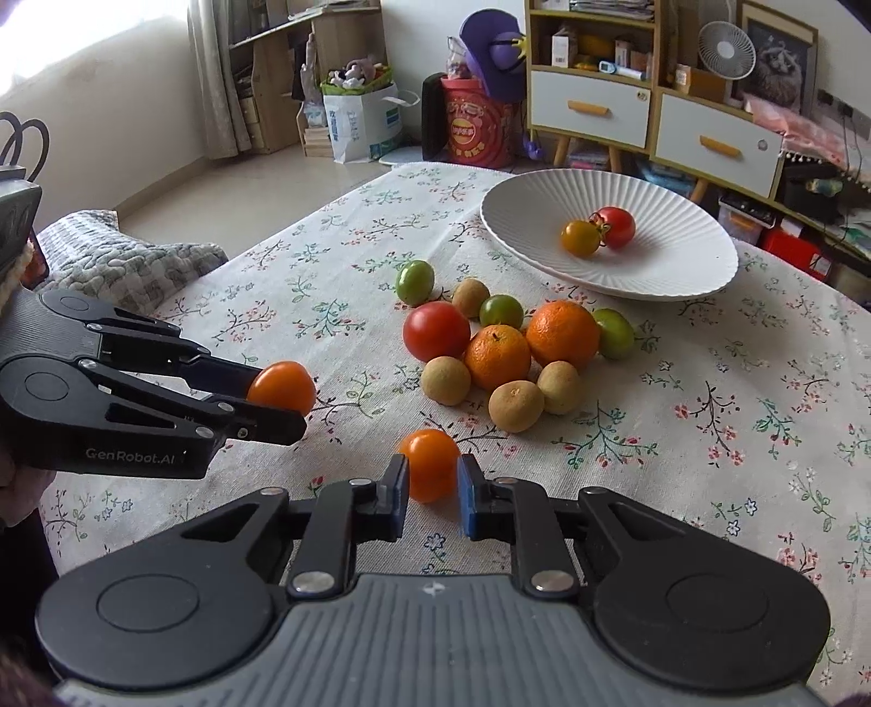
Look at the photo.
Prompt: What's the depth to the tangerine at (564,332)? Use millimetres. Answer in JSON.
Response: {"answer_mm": 204}

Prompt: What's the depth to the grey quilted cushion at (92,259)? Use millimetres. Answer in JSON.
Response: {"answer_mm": 289}

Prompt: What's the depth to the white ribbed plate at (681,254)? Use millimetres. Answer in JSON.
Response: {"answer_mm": 269}

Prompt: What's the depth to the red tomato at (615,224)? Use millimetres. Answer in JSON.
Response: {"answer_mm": 285}

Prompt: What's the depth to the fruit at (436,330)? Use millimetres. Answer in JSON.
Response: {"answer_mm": 220}

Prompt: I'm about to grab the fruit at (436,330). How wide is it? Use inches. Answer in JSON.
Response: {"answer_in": 1.5}

